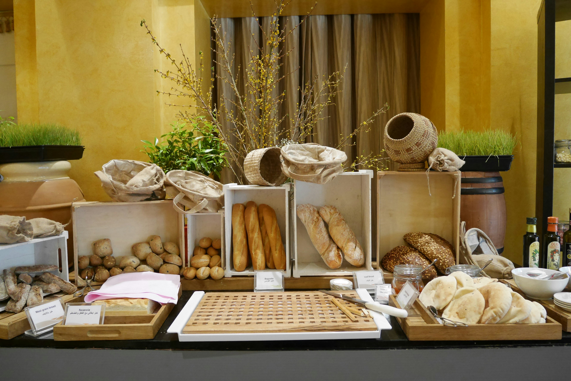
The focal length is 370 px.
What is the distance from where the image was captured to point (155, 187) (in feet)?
5.51

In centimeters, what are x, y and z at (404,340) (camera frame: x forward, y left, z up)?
(118, -38, -47)

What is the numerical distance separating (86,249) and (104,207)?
8.3 inches

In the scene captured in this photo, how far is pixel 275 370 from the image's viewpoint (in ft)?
3.79

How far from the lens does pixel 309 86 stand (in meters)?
2.93

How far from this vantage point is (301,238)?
6.21 feet

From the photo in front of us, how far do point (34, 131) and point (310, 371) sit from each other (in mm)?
1860

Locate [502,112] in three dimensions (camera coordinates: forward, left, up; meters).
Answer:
(2.47, -1.43, 0.52)

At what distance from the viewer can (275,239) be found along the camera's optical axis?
67.5 inches

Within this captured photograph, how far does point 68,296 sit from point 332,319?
103cm

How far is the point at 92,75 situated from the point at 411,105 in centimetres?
243

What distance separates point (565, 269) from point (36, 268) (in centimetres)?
209

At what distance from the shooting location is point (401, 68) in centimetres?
305

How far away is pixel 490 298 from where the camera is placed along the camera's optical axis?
1218 mm

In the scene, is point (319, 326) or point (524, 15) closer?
point (319, 326)

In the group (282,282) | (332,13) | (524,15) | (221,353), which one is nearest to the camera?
(221,353)

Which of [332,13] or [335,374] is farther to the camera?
[332,13]

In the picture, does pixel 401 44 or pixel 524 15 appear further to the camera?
pixel 401 44

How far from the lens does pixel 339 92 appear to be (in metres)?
3.05

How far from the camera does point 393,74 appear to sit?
3062 millimetres

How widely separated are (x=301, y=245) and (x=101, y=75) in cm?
185

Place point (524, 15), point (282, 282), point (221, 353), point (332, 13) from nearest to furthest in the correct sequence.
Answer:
1. point (221, 353)
2. point (282, 282)
3. point (524, 15)
4. point (332, 13)

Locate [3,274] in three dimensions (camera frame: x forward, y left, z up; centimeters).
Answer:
(144, 108, -32)
